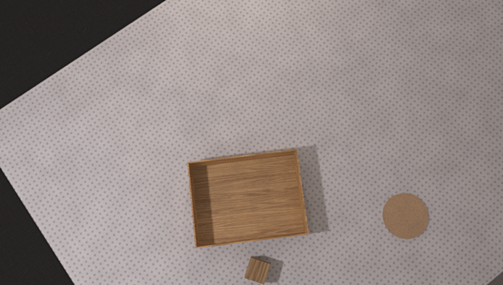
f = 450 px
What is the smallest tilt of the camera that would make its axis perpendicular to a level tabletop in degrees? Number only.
11
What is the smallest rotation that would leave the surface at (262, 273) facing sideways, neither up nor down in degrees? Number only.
90
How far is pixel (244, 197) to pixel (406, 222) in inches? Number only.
13.6
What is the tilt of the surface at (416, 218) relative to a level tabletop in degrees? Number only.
0
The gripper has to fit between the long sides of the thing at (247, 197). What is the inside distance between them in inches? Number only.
6.6
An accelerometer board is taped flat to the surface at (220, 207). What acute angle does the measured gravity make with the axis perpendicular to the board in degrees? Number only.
0
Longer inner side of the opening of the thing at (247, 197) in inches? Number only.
8.6
